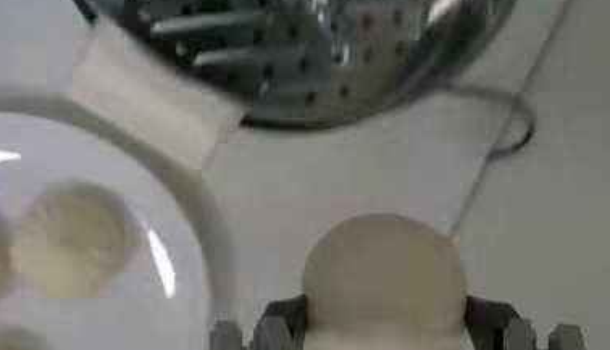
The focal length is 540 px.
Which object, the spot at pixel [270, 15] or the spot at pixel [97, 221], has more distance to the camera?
the spot at pixel [97, 221]
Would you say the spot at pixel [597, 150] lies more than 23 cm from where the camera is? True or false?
true
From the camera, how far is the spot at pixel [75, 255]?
approximately 48.5 cm
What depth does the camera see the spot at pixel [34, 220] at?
approximately 47.5 cm
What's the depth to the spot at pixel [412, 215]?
approximately 58.7 cm
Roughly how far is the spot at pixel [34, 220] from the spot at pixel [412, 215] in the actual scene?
approximately 36.4 cm
